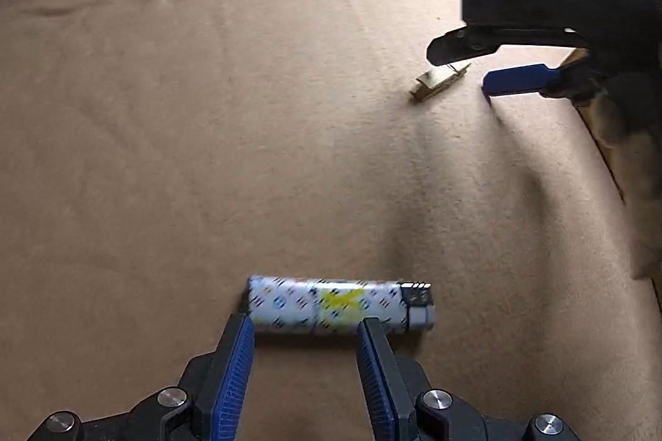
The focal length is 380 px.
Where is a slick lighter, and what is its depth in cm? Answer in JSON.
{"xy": [340, 305], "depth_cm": 15.3}
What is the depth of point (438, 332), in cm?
16.9
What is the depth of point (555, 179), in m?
0.227
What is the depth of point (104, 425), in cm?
7.1
